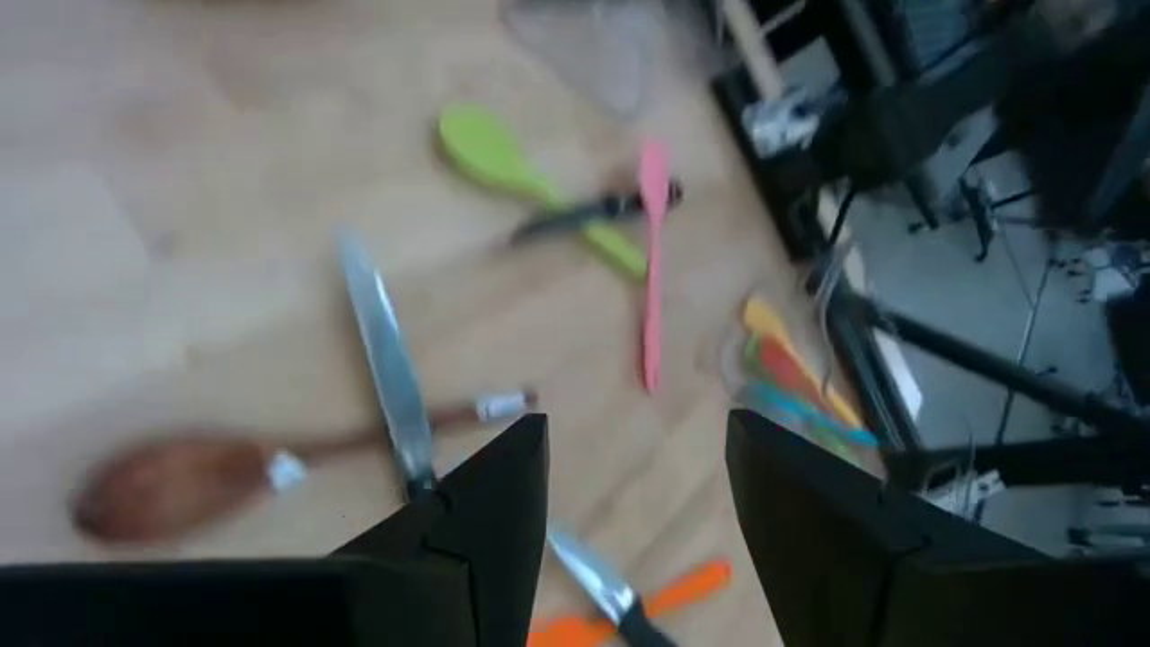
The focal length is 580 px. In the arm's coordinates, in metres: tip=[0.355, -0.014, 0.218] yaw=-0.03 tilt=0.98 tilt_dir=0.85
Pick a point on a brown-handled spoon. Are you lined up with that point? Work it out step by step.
Brown-handled spoon: pixel (182, 478)
Where the gripper would land if lowered straight down: (276, 492)
Offset right in the image ≈ -0.039 m
Offset up in the image ≈ 0.003 m
Image right, in the arm's axes = (cos(yaw), sin(yaw)) = (cos(-0.03), sin(-0.03)) = (1.000, -0.030)
Image up, in the arm's axes = (-sin(yaw), cos(yaw)) = (0.030, 1.000)
Move = offset right × image right + offset up × image up = -0.039 × (1.000, -0.030) + 0.003 × (0.030, 1.000) = (-0.039, 0.004) m
Target = tip + move = (0.355, -0.014) + (-0.039, 0.004) = (0.316, -0.010) m
Length of the move = √((-0.039)² + 0.004²) = 0.039 m
Lined up (within 0.02 m)? 0.039 ≥ 0.02, so no
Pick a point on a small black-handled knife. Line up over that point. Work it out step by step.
Small black-handled knife: pixel (608, 590)
Where the gripper would land if lowered straight down: (276, 492)
Offset right in the image ≈ 0.194 m
Offset up in the image ≈ -0.049 m
Image right, in the arm's axes = (cos(yaw), sin(yaw)) = (cos(-0.03), sin(-0.03)) = (1.000, -0.030)
Image up, in the arm's axes = (-sin(yaw), cos(yaw)) = (0.030, 1.000)
Move = offset right × image right + offset up × image up = 0.194 × (1.000, -0.030) + (-0.049) × (0.030, 1.000) = (0.193, -0.055) m
Target = tip + move = (0.355, -0.014) + (0.193, -0.055) = (0.548, -0.069) m
Length of the move = √(0.193² + (-0.055)²) = 0.201 m
Already lined up (within 0.02 m)? 0.201 ≥ 0.02, so no
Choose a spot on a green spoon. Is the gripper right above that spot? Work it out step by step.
Green spoon: pixel (480, 146)
Where the gripper would land if lowered straight down: (276, 492)
Offset right in the image ≈ 0.083 m
Offset up in the image ≈ 0.219 m
Image right, in the arm's axes = (cos(yaw), sin(yaw)) = (cos(-0.03), sin(-0.03)) = (1.000, -0.030)
Image up, in the arm's axes = (-sin(yaw), cos(yaw)) = (0.030, 1.000)
Move = offset right × image right + offset up × image up = 0.083 × (1.000, -0.030) + 0.219 × (0.030, 1.000) = (0.090, 0.217) m
Target = tip + move = (0.355, -0.014) + (0.090, 0.217) = (0.445, 0.203) m
Length of the move = √(0.090² + 0.217²) = 0.235 m
Lined up (within 0.02 m)? 0.235 ≥ 0.02, so no
